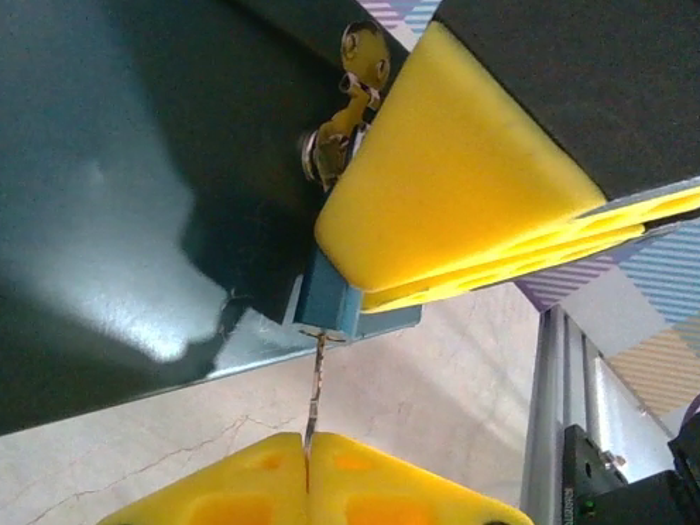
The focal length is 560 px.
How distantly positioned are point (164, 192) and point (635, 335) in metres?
0.661

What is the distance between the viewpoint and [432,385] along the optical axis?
0.350 m

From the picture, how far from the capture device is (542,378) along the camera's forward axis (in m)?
0.489

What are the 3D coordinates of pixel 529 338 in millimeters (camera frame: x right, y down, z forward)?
(163, 69, 521)

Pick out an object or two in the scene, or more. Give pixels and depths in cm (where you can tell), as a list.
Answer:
- key [316,384]
- padlock [332,305]: 9.1 cm

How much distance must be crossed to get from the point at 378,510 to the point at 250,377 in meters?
0.178

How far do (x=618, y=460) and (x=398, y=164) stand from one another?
48.7cm

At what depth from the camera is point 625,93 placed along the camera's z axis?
68 millimetres

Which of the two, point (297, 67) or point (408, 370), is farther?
point (408, 370)

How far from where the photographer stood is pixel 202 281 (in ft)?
0.289

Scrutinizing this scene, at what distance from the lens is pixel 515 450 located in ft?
1.240

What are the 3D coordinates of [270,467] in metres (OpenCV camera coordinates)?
(-0.012, 0.030, 0.079)

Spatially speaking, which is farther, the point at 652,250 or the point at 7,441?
the point at 652,250

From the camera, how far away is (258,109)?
9.7 cm

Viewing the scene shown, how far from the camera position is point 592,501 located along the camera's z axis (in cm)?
37.6

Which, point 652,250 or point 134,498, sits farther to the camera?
point 652,250

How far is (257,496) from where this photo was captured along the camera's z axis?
0.232ft

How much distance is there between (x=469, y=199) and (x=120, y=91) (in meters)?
0.051
